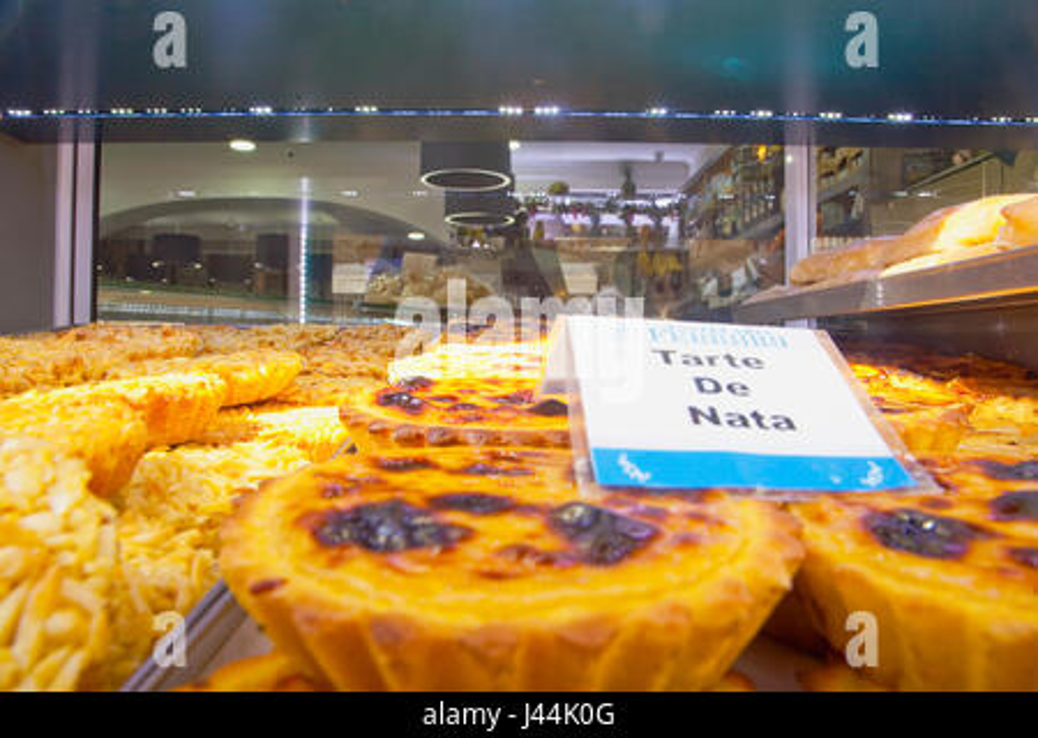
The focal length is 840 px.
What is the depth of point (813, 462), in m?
0.146
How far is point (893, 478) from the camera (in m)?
0.145
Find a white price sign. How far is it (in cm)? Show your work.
Position in the image: (716, 409)
Edges: (550, 372), (909, 473)
Size in pixels = sqrt((909 - 550)^2 + (473 - 372)^2) = 373 px
True size ≈ 6.8 cm
Distance from the camera = focal length * true size / size in pixels = 840 * 6.8 / 373 = 15.3 cm
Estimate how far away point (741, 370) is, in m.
0.165
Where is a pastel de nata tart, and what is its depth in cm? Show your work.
Position in the image: (504, 575)
Edges: (222, 561), (785, 589)
Size in pixels = sqrt((785 - 222)^2 + (589 - 561)^2) = 564 px
True size ≈ 7.3 cm
Distance from the camera = focal length * true size / size in pixels = 840 * 7.3 / 564 = 10.9 cm
